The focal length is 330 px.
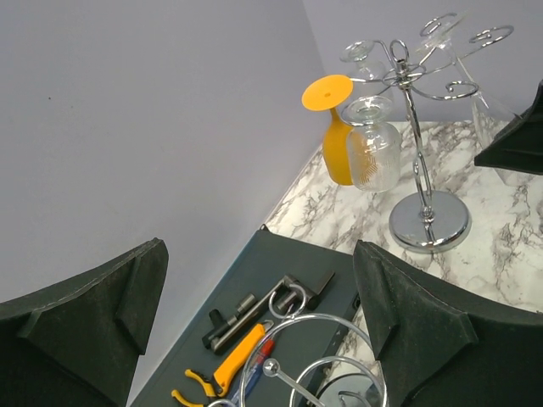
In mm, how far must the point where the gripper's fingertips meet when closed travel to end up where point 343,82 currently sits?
395

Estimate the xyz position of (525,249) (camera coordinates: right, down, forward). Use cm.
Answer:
(41.7, 7.0, 54.6)

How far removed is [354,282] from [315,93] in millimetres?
326

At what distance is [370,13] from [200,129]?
48.8 cm

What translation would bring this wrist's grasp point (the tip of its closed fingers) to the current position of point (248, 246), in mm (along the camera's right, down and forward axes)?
(-53, 69, 613)

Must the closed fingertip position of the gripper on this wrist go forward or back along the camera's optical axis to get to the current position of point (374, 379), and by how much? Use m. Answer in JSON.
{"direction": "forward", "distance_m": 0.339}

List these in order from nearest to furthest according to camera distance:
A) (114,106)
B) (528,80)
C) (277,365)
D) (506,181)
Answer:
(277,365) → (114,106) → (506,181) → (528,80)

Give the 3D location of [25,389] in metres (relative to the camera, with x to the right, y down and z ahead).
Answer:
(-0.052, 0.038, 0.068)

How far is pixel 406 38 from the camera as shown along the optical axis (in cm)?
77.2

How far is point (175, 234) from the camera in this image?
681 millimetres

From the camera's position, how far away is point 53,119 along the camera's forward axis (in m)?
0.493

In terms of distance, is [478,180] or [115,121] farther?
[478,180]

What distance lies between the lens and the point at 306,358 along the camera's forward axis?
530mm

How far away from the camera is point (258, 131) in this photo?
80.9 cm

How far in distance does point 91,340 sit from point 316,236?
26.92 inches

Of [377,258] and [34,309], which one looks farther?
[377,258]

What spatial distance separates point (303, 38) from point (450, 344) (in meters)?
0.938

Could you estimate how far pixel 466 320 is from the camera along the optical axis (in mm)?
67

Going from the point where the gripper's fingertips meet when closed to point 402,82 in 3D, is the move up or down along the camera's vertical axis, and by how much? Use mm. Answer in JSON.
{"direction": "up", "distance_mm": 189}

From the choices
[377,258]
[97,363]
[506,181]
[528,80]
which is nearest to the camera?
[97,363]

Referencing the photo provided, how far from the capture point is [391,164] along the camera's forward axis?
1.424ft

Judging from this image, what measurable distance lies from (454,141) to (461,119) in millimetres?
104

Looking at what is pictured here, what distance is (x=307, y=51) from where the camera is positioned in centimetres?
89.7

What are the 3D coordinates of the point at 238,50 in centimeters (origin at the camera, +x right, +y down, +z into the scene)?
(-7.8, -34.7, 72.9)

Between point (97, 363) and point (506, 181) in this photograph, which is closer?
point (97, 363)

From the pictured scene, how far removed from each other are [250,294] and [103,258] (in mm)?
267

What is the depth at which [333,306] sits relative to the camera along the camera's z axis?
1.875ft
